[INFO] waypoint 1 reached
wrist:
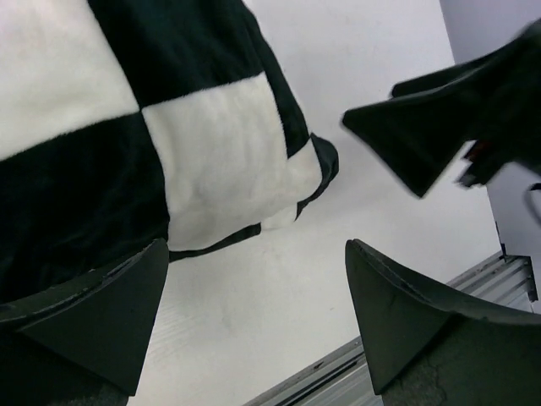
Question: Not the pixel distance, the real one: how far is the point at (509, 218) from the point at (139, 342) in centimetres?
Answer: Approximately 76.0 cm

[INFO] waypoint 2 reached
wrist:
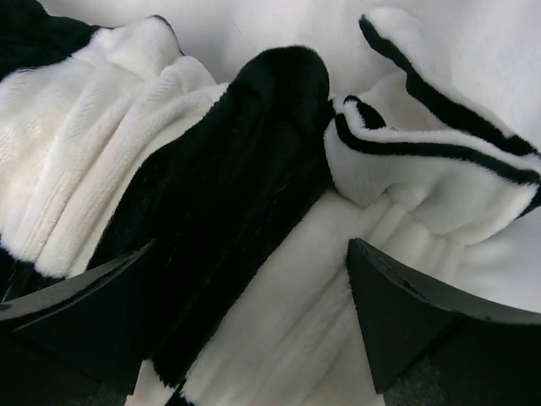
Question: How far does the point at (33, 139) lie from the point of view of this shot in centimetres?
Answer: Approximately 13.9 cm

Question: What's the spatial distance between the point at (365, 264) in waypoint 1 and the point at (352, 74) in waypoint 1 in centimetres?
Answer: Approximately 45.6 cm

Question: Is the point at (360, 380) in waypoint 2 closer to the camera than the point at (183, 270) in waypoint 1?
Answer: Yes

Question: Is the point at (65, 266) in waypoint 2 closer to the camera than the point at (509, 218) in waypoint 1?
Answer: Yes

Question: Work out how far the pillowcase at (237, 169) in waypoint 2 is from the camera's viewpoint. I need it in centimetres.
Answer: Approximately 14.2 cm

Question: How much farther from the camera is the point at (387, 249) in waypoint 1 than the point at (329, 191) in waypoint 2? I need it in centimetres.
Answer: 35.5 cm

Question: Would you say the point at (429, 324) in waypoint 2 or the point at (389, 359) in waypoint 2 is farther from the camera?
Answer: The point at (389, 359) in waypoint 2

